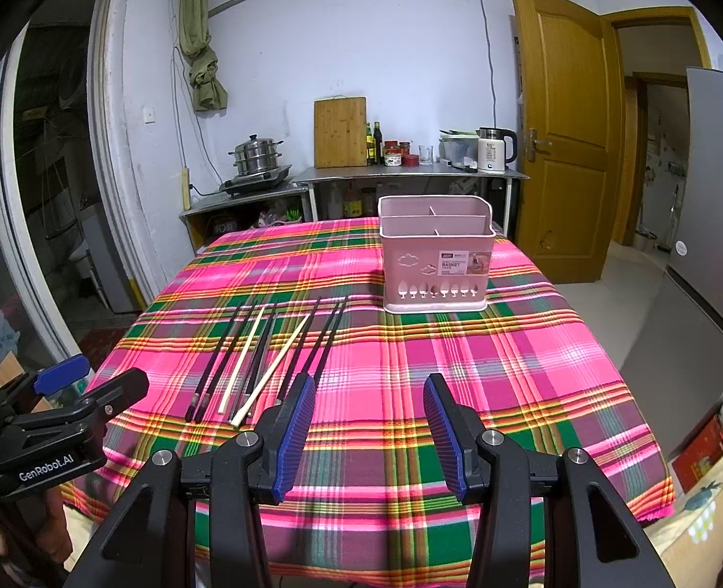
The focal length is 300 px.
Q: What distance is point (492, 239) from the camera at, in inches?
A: Its depth is about 13.5 inches.
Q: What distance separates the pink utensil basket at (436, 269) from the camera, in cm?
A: The camera is 37.1 centimetres from the pink utensil basket at (436, 269).
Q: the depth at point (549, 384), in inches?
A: It's about 10.5 inches away.
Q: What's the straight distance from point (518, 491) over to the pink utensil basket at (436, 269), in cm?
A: Roughly 33.3 centimetres.
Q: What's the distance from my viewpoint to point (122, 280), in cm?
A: It's 151.7 centimetres away.
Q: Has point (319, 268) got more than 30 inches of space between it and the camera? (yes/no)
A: no
